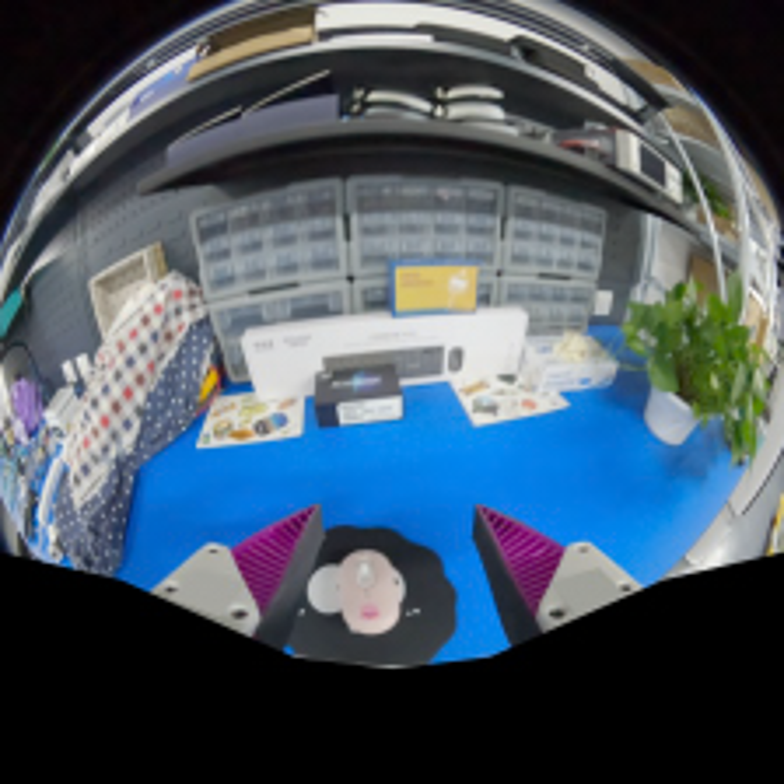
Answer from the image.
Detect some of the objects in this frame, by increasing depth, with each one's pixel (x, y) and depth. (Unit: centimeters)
- black mat: [425, 624]; 25.0 cm
- clear plastic drawer cabinet: [281, 236]; 46.1 cm
- clear plastic drawer cabinet: [386, 218]; 47.0 cm
- yellow box: [418, 288]; 48.9 cm
- small black box: [358, 393]; 49.8 cm
- clear plastic drawer cabinet: [544, 232]; 51.0 cm
- clear plastic drawer cabinet: [243, 313]; 52.8 cm
- white keyboard box: [285, 358]; 52.8 cm
- sticker sheet: [243, 418]; 53.3 cm
- clear plastic drawer cabinet: [369, 292]; 54.5 cm
- sticker sheet: [484, 400]; 55.3 cm
- clear plastic drawer cabinet: [554, 306]; 62.2 cm

